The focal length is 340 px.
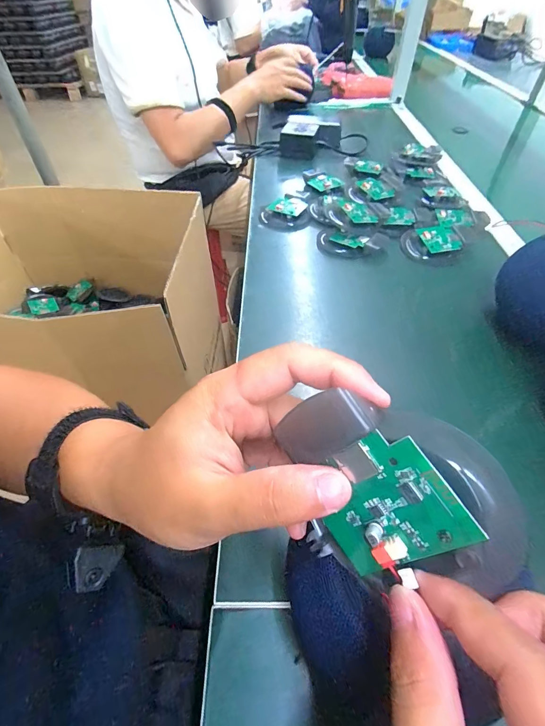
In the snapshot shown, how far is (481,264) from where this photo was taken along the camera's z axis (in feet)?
1.61

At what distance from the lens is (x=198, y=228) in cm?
83.4

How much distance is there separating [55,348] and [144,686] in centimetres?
43.1

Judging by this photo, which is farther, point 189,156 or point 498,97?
point 498,97

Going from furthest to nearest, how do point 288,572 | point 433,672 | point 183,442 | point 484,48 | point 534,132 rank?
point 484,48
point 534,132
point 288,572
point 183,442
point 433,672

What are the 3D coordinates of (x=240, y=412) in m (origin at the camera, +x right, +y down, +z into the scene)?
(-0.015, 0.024, 0.162)

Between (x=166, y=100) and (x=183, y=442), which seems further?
(x=166, y=100)

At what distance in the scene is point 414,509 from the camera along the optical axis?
0.448 feet

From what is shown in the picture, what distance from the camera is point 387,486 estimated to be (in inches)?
5.52

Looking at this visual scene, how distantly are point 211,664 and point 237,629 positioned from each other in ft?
0.08

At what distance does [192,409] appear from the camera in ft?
0.53

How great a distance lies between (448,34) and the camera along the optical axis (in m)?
1.64

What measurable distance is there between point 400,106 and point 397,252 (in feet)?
2.59

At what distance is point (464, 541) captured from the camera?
12.8 cm

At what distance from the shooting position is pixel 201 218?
81.4 cm

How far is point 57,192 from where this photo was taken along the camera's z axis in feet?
2.52

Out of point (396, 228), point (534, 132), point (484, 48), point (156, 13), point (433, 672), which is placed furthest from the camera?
point (484, 48)

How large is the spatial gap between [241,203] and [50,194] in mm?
529

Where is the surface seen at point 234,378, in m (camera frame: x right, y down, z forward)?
(-0.018, 0.007, 0.159)

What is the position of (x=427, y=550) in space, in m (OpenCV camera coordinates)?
(0.062, 0.075, 0.137)

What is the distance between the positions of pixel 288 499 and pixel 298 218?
549mm

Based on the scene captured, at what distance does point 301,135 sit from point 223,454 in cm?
81.1

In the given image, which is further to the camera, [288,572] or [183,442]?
[288,572]
